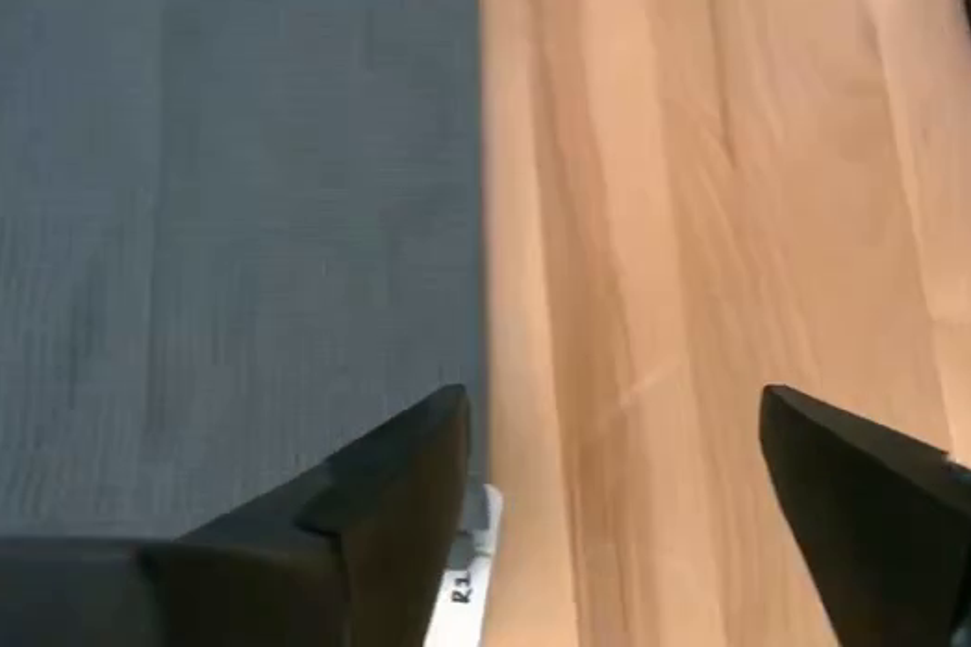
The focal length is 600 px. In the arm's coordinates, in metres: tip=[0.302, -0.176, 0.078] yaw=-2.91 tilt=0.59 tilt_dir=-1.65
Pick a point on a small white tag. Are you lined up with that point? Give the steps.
Small white tag: pixel (458, 616)
Where the gripper would land: (542, 434)
Error right in the image ≈ -0.025 m
Error up in the image ≈ -0.053 m
Image right, in the arm's axes = (cos(yaw), sin(yaw)) = (cos(-2.91), sin(-2.91)) = (-0.973, -0.230)
Image up, in the arm's axes = (-sin(yaw), cos(yaw)) = (0.230, -0.973)
Move = error right × image right + error up × image up = -0.025 × (-0.973, -0.230) + (-0.053) × (0.230, -0.973) = (0.012, 0.057) m
New position = tip + move = (0.302, -0.176) + (0.012, 0.057) = (0.314, -0.119) m
Length of the move = √(0.012² + 0.057²) = 0.058 m
Lined up (within 0.02 m)? 0.058 ≥ 0.02, so no
